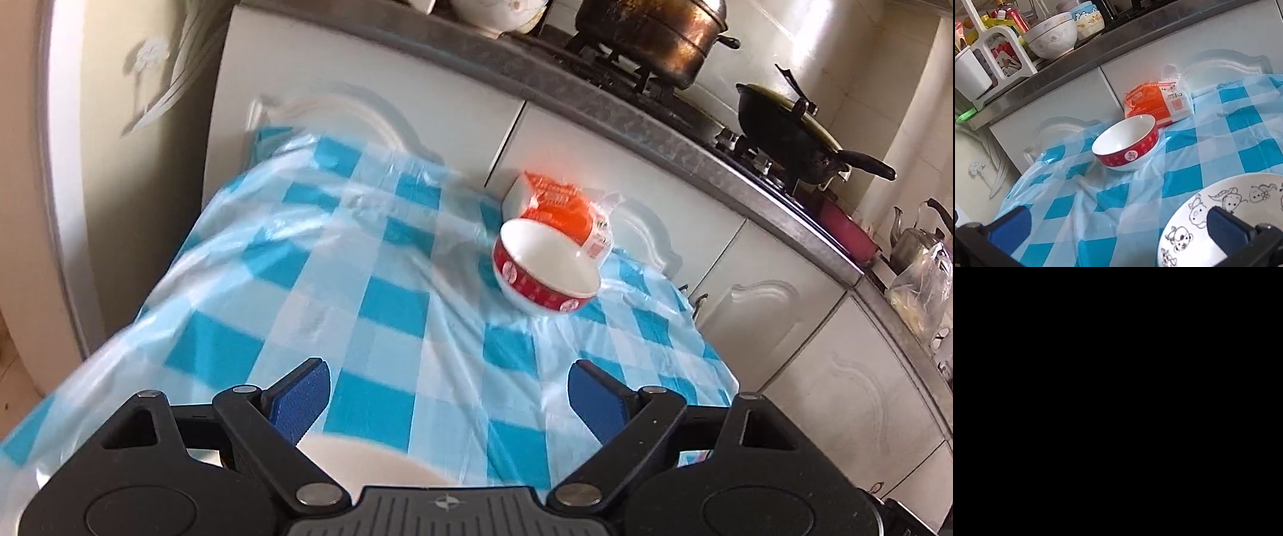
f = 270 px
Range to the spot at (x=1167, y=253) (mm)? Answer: about 180 mm
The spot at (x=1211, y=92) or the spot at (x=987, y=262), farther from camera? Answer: the spot at (x=1211, y=92)
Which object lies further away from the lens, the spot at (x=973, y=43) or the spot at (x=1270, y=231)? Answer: the spot at (x=973, y=43)
